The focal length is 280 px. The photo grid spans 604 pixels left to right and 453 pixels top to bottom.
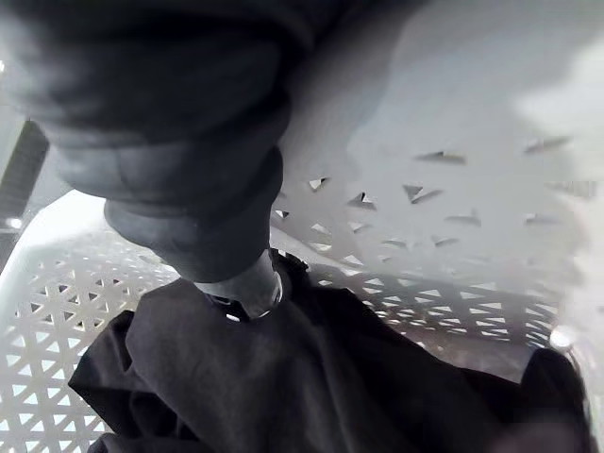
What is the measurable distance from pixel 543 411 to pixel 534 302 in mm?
46

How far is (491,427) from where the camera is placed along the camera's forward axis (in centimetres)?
9.6

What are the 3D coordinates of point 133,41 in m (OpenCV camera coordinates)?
(-0.020, -0.024, 0.035)

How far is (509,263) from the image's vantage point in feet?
0.263

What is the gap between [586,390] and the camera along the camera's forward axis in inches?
4.13

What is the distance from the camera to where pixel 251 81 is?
0.145 feet

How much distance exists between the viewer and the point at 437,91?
0.145 ft

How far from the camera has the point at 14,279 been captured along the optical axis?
16.2 cm

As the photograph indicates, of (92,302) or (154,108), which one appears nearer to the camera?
(154,108)

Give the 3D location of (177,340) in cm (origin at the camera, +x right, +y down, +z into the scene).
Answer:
(-4.7, 4.2, 11.7)

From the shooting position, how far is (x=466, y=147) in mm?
52

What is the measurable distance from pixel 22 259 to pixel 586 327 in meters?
0.268

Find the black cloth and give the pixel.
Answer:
(311, 377)

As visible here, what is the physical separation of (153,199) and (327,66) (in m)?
0.038

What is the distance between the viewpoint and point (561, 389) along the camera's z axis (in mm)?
108

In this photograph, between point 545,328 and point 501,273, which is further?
point 545,328

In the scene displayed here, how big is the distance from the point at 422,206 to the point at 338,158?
0.080ft

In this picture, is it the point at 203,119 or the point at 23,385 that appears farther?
the point at 23,385
